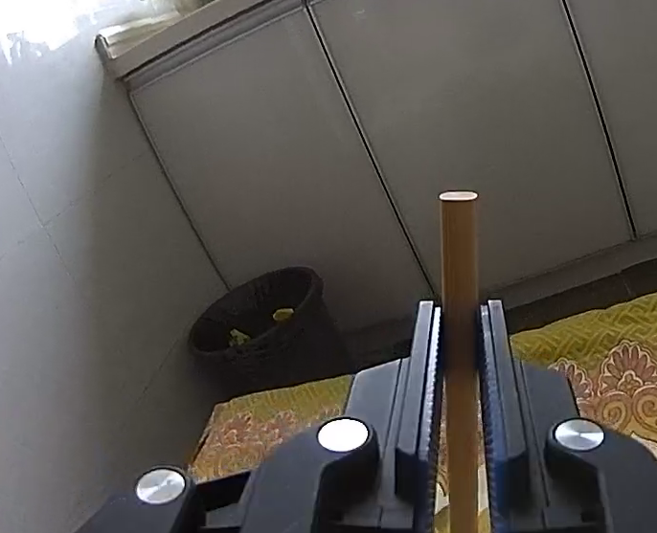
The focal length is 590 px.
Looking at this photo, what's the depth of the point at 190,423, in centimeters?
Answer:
98.6 centimeters.
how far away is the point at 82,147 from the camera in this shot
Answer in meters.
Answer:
0.933 meters.
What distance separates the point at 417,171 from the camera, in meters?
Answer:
1.023 meters.
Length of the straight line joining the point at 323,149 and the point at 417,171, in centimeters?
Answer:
17.2 centimeters.
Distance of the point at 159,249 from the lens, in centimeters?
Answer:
106.4 centimeters.
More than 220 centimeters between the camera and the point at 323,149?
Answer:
No.
